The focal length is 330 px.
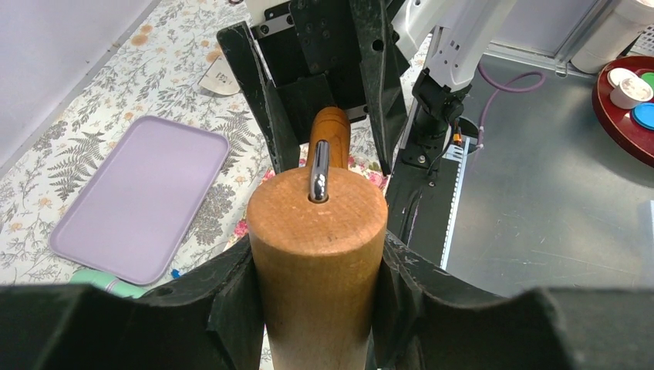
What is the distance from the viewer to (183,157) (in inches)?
25.44

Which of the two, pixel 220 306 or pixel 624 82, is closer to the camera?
pixel 220 306

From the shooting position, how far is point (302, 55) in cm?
24.4

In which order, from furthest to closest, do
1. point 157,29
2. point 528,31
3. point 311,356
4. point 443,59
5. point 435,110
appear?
1. point 157,29
2. point 528,31
3. point 435,110
4. point 443,59
5. point 311,356

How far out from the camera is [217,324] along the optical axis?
0.199 feet

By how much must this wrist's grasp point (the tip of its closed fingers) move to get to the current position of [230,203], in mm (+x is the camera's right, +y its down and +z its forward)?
(-176, 8, 456)

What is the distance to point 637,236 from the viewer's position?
576mm

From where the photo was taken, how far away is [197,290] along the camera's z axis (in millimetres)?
72

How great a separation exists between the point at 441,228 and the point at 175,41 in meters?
0.743

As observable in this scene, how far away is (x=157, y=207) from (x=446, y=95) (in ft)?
1.759

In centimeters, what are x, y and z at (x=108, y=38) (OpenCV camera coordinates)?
(-53.1, -36.1, 79.0)

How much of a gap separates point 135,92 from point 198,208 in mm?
335

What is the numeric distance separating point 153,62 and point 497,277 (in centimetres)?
84.5

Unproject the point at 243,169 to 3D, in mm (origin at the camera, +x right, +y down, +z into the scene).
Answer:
(-164, -37, 637)

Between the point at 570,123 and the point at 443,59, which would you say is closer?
the point at 443,59

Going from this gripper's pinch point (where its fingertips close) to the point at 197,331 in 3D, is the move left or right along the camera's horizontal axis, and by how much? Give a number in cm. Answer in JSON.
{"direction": "left", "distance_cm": 1.9}

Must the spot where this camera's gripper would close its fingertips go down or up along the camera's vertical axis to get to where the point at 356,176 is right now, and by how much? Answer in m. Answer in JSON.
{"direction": "up", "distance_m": 0.023}

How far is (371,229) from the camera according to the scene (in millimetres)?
85

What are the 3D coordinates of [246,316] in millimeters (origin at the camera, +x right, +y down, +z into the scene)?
(-21, 32, 83)

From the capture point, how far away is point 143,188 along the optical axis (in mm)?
616

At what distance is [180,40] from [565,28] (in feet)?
2.880

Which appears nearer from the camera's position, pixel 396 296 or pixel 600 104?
pixel 396 296

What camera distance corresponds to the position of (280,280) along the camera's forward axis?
8.8 cm

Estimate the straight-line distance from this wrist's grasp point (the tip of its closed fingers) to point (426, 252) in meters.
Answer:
0.455

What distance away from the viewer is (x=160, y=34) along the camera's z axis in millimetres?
807

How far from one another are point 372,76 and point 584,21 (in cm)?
74.9

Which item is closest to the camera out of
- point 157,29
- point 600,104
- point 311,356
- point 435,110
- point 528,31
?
point 311,356
